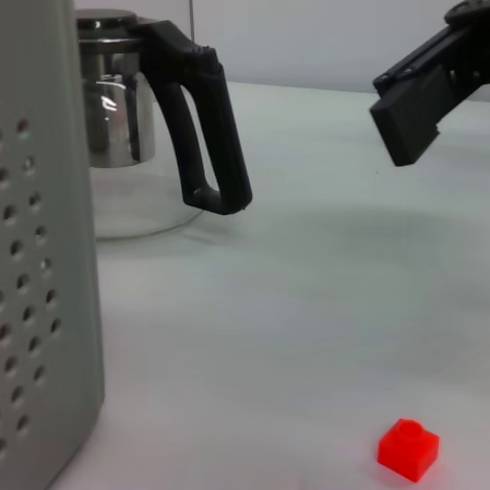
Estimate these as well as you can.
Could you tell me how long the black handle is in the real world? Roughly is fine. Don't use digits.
four inches
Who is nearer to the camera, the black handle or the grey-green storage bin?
the grey-green storage bin
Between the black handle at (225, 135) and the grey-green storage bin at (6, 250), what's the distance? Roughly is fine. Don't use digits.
eight inches
